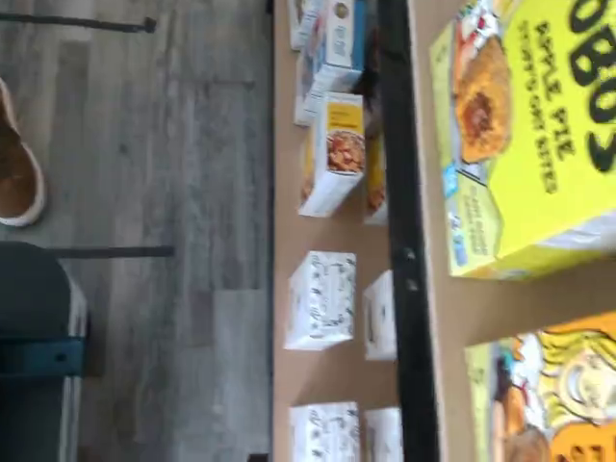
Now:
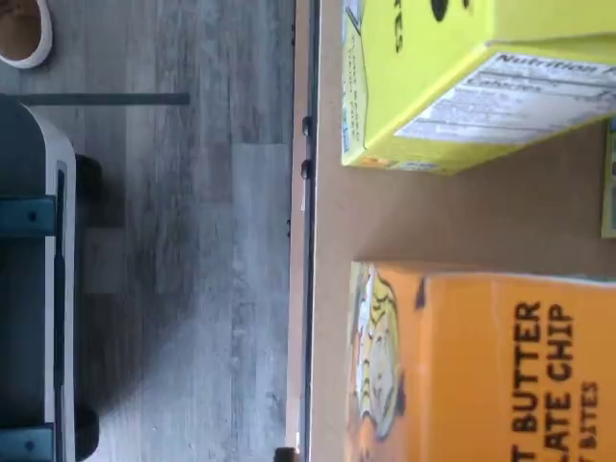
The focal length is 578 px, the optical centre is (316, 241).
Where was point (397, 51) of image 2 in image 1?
[550, 192]
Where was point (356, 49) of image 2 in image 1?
[479, 194]
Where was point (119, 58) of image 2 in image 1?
[109, 215]
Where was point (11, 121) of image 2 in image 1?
[41, 267]
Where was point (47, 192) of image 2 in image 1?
[70, 335]
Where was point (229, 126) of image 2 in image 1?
[211, 275]
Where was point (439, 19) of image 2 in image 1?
[604, 172]
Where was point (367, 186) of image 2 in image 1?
[469, 292]
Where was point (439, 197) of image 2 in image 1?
[520, 301]
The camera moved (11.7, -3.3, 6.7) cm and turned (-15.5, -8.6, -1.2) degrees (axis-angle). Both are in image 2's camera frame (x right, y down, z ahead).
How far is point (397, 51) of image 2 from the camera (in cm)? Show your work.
Match in image 1: (550, 192)
Lens distortion: small
Without the rotation = (550, 192) rotated by (15.5, 8.6, 1.2) degrees = (681, 22)
Shift in x = 681 − 397 = 284 px
Pixels from centre = 681 − 316 = 365 px
Depth = (focal length × move right − pixels from centre × move ahead) / shift = (578 × 11.7 − 365 × 6.7) / 284 = (6762.6 − 2445.5) / 284 = 4317.1 / 284 = 15.2 cm
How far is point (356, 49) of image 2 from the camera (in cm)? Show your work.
Match in image 1: (479, 194)
Lens distortion: small
Without the rotation = (479, 194) rotated by (15.5, 8.6, 1.2) degrees = (595, 26)
Shift in x = 595 − 356 = 239 px
Pixels from centre = 595 − 316 = 279 px
Depth = (focal length × move right − pixels from centre × move ahead) / shift = (578 × 11.7 − 279 × 6.7) / 239 = (6762.6 − 1869.3) / 239 = 4893.3 / 239 = 20.5 cm
